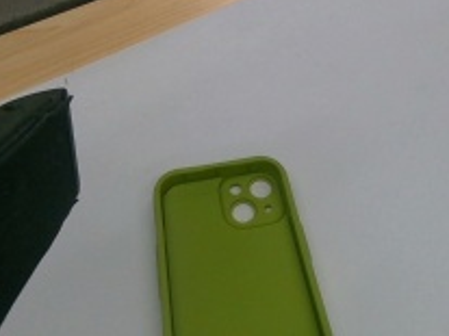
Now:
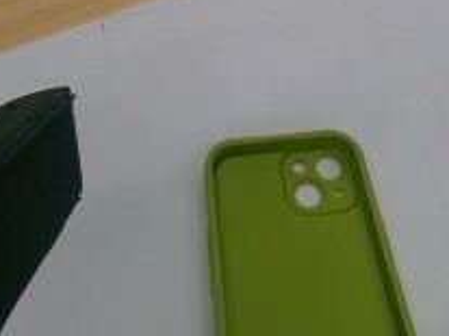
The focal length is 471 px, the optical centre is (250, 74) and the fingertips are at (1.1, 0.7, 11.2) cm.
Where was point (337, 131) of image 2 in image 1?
[267, 156]
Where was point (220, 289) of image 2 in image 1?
[166, 294]
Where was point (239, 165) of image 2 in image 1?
[184, 191]
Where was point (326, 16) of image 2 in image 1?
[262, 59]
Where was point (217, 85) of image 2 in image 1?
[167, 125]
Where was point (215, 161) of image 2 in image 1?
[163, 189]
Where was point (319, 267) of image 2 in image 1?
[251, 271]
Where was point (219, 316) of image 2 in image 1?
[165, 317]
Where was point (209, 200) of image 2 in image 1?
[157, 222]
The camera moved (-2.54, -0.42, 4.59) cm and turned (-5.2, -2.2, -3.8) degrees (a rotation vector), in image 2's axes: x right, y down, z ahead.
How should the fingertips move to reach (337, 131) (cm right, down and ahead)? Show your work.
Same point in image 1: (267, 156)
Lens distortion: small
Corrected for the turn = (267, 156) rotated by (5.2, 2.2, 3.8) degrees = (281, 114)
Parallax in x = 281 - 337 = -56 px
Pixels from centre = 281 - 250 = 31 px
Depth = (focal length * move right - pixels from centre * move ahead) / parallax = (471 * (-2.54) - 31 * 4.59) / (-56) = (-1196.34 - 142.29) / (-56) = -1338.63 / (-56) = 23.9 cm
Right of the camera = (x - centre x) * depth / focal length = (337 - 250) * 23.9 / 471 = 4.4 cm
Down from the camera = (y - centre y) * depth / focal length = (131 - 74) * 23.9 / 471 = 2.9 cm
From the fingertips = (right, down, depth) - fingertips = (4.4, 2.9, 23.9) - (1.1, 0.7, 11.2) = (3.3, 2.2, 12.7) cm
Between the fingers? no
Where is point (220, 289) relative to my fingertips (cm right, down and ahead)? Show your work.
Same point in image 1: (166, 294)
Lens distortion: small
Corrected for the turn = (166, 294) rotated by (5.2, 2.2, 3.8) degrees = (175, 238)
Parallax in y = 238 - 289 = -51 px
Pixels from centre = 238 - 74 = 164 px
Depth = (focal length * move down - pixels from centre * move ahead) / parallax = (471 * (-0.42) - 164 * 4.59) / (-51) = (-197.82 - 752.76) / (-51) = -950.58 / (-51) = 18.6 cm
Right of the camera = (x - centre x) * depth / focal length = (220 - 250) * 18.6 / 471 = -1.2 cm
Down from the camera = (y - centre y) * depth / focal length = (289 - 74) * 18.6 / 471 = 8.5 cm
From the fingertips = (right, down, depth) - fingertips = (-1.2, 8.5, 18.6) - (1.1, 0.7, 11.2) = (-2.3, 7.8, 7.4) cm
Between the fingers? no
